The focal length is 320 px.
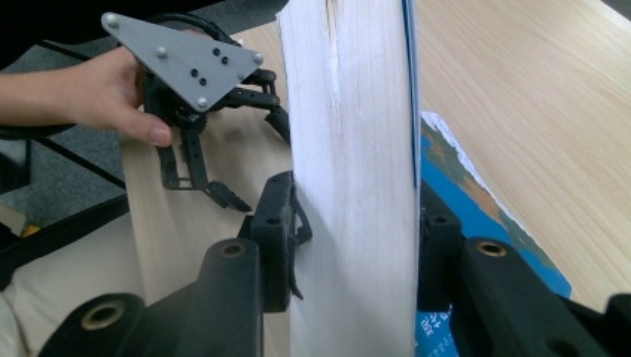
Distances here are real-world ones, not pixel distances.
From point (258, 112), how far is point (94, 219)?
11.58 inches

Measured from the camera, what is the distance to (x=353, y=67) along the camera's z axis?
3.35 inches

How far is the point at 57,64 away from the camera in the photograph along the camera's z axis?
1.289 m

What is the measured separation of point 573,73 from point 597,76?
0.024m

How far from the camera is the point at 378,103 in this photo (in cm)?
8.4

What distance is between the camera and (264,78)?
0.294m

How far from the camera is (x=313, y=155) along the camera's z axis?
0.093m

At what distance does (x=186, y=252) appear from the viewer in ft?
0.922

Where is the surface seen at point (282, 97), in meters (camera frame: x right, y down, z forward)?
(-0.036, -0.089, 0.357)

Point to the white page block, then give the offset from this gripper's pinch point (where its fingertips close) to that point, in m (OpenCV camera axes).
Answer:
[348, 186], offset (0.000, -0.004, -0.024)

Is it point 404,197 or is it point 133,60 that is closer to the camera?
point 404,197

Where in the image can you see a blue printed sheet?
(490,216)

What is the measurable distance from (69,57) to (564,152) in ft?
5.410

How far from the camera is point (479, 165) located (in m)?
0.305

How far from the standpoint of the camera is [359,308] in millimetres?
88

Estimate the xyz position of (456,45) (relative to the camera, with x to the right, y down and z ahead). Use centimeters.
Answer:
(16.6, -15.6, 37.9)

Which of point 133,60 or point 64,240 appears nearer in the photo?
point 133,60

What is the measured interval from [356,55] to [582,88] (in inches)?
15.04

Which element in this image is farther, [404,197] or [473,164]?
[473,164]
